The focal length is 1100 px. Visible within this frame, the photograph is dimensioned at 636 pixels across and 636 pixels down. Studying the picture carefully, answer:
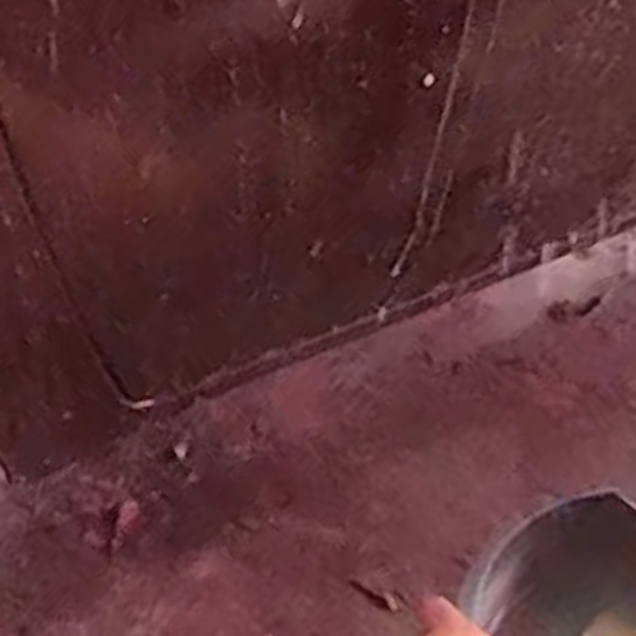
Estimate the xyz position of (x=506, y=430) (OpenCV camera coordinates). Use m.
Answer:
(0.176, 0.105, 1.085)

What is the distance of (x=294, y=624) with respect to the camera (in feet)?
3.048

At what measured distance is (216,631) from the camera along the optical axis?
3.046ft

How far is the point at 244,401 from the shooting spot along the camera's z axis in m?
1.101

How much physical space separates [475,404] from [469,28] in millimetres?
566

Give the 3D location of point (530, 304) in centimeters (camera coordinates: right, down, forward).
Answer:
(22.2, -1.6, 120.5)

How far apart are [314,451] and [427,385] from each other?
0.145 m

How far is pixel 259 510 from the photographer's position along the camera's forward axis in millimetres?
1006

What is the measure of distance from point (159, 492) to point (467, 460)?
0.948 ft

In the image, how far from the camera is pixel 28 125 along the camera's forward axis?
48.8cm

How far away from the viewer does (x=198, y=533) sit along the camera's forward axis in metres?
0.995

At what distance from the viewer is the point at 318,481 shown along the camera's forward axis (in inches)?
40.62

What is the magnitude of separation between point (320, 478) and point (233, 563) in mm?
118

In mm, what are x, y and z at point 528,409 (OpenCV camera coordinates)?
(201, 87, 1104)

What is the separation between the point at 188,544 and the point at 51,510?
5.70 inches

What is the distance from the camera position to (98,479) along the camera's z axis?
105.8cm

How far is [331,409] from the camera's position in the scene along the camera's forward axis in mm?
1103
